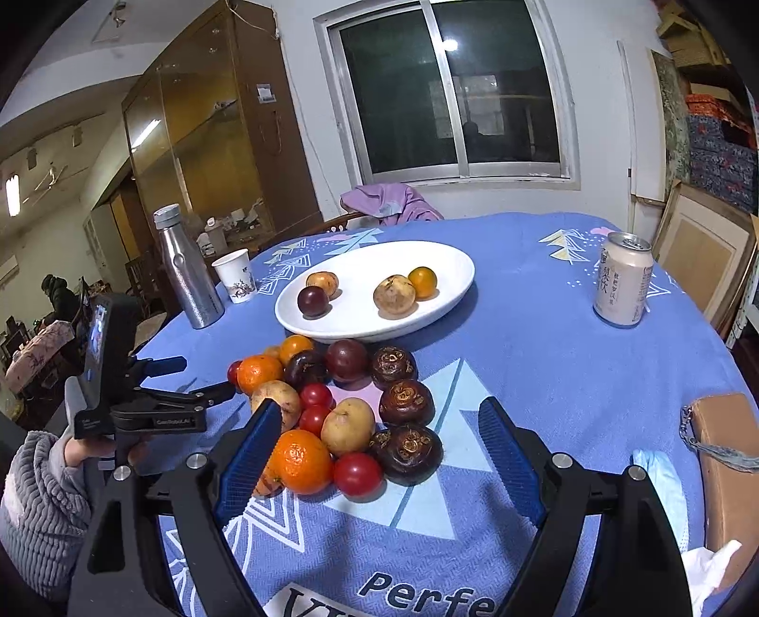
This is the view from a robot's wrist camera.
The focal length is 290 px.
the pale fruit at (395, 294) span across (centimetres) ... 4
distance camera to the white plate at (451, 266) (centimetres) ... 38
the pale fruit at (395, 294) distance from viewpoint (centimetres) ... 31
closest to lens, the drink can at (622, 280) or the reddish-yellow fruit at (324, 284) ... drink can
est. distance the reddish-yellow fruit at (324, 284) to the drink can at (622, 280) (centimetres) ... 36
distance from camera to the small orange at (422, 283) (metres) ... 0.33
